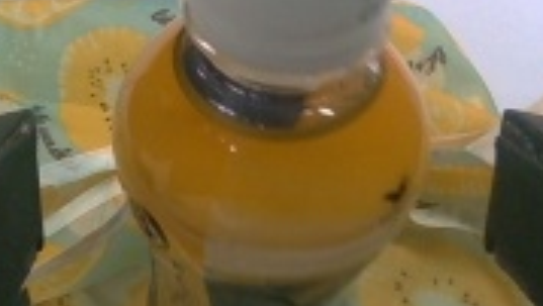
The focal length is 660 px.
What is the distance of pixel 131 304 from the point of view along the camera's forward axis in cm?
20.4

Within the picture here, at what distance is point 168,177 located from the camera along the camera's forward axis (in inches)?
4.38

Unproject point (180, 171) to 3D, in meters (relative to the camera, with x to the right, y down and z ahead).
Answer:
(-0.016, 0.003, 0.111)

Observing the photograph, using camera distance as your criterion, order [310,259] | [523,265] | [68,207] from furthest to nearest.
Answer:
[68,207] → [310,259] → [523,265]

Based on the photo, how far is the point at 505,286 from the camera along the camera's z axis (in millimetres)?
209

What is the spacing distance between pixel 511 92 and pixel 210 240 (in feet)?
0.758

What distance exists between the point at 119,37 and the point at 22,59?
34 mm

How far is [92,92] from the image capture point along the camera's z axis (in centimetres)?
22.2

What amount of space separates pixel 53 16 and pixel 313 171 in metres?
0.147

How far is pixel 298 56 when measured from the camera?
9.7cm

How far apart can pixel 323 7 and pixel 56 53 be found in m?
0.154

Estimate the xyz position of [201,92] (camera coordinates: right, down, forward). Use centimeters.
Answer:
(-1.2, -1.0, 11.0)

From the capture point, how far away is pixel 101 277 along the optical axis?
0.668 ft

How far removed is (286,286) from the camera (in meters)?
0.123

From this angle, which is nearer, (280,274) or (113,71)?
(280,274)

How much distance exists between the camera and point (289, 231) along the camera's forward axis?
0.111 meters

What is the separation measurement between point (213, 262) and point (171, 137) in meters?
0.023

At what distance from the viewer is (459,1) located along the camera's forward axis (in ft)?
1.122

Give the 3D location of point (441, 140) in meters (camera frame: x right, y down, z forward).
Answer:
(0.049, -0.004, 0.198)

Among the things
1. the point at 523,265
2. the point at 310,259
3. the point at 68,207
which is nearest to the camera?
the point at 523,265

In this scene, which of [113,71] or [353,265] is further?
[113,71]
